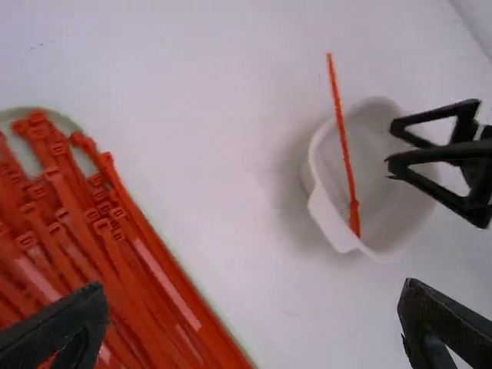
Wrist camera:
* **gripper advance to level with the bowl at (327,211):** 15.1 centimetres
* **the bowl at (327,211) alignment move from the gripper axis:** 6.3 centimetres right, 5.9 centimetres down
